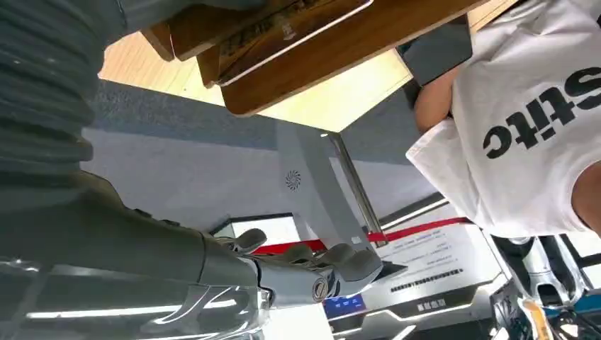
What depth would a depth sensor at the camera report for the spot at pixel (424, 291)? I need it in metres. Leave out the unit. 6.81
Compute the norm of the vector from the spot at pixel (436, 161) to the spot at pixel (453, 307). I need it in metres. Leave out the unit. 7.08
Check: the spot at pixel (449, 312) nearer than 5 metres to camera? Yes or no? no
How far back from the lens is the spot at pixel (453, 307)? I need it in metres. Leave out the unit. 6.49
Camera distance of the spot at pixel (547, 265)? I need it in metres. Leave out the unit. 1.34
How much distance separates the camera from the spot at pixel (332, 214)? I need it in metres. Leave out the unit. 1.28
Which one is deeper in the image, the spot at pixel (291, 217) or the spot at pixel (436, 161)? spot at pixel (291, 217)
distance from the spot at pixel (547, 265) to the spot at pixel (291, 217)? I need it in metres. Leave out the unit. 2.77
